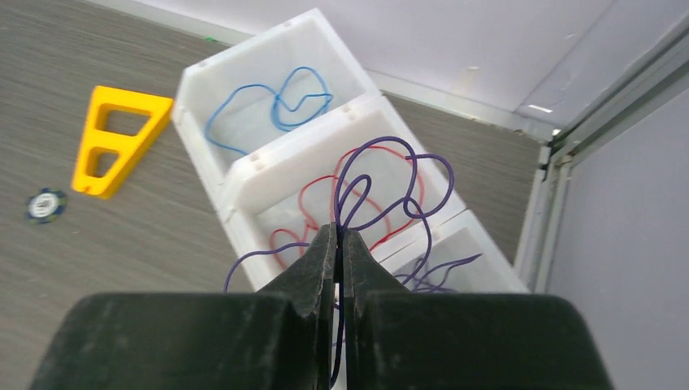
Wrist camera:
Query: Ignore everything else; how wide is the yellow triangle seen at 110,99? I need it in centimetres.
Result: 7.1 centimeters
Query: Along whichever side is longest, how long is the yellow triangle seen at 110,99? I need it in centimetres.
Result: 12.0 centimeters
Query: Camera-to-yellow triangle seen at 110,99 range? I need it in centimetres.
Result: 39.1 centimeters
